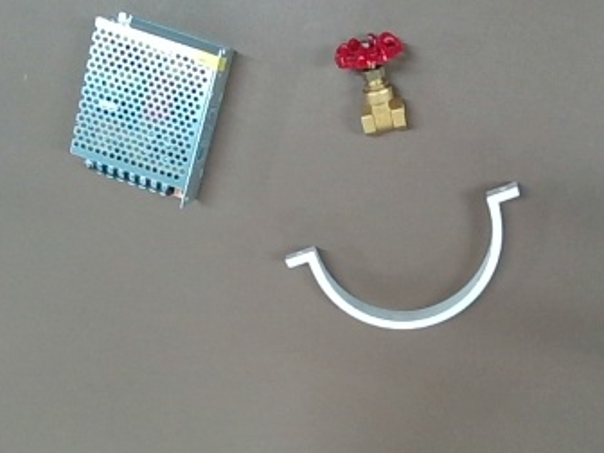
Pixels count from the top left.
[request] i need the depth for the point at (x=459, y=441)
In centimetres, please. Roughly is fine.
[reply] 62
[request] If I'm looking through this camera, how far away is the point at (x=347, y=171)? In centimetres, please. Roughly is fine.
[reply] 58
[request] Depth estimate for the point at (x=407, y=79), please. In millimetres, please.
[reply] 555
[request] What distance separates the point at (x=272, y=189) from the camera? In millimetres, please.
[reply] 596
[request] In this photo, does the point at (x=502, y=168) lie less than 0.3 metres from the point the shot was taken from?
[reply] no
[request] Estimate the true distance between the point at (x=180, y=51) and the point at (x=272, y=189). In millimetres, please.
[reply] 131
